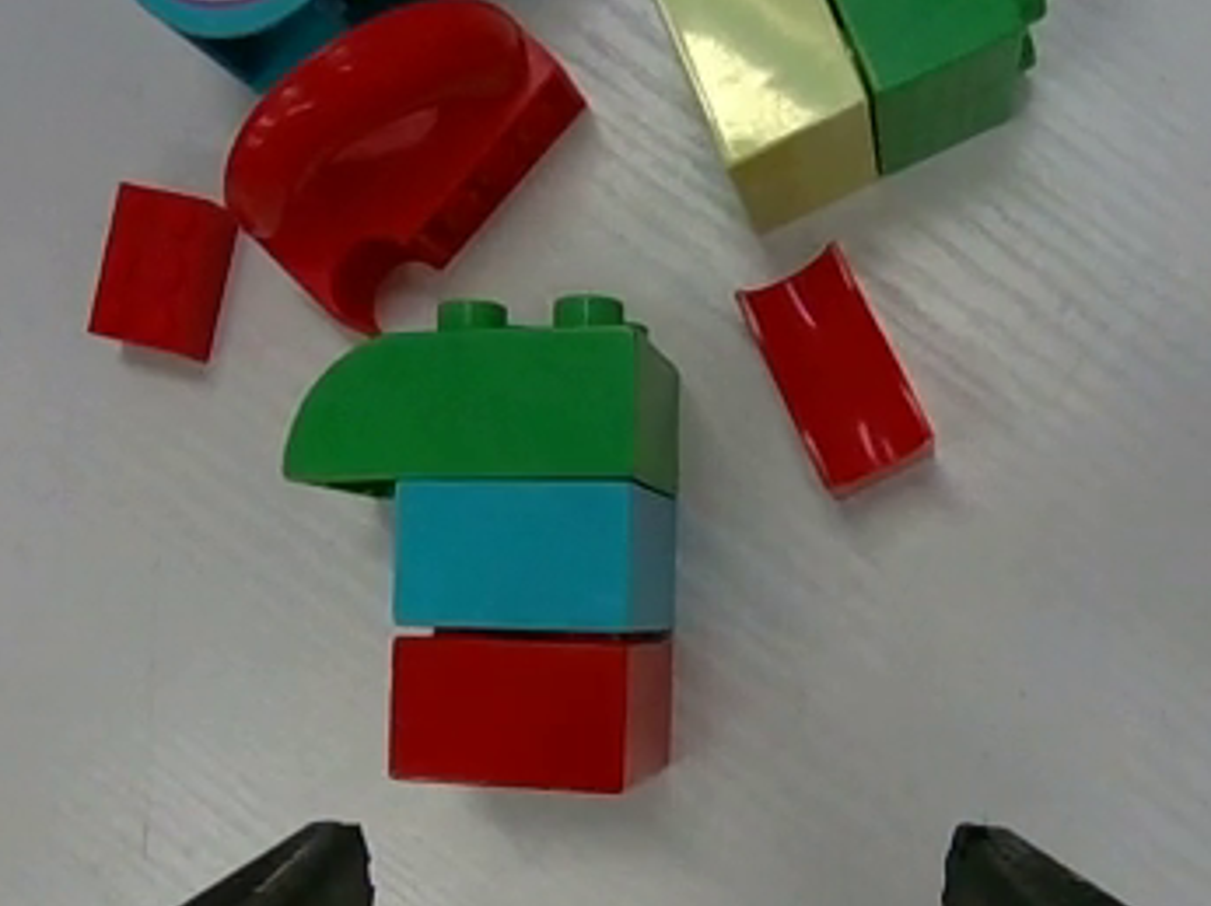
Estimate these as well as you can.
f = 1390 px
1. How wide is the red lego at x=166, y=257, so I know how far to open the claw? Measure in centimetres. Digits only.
1.8
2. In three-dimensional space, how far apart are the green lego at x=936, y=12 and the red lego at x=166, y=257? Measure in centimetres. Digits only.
11.7
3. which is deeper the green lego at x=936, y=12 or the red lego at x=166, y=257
red lego
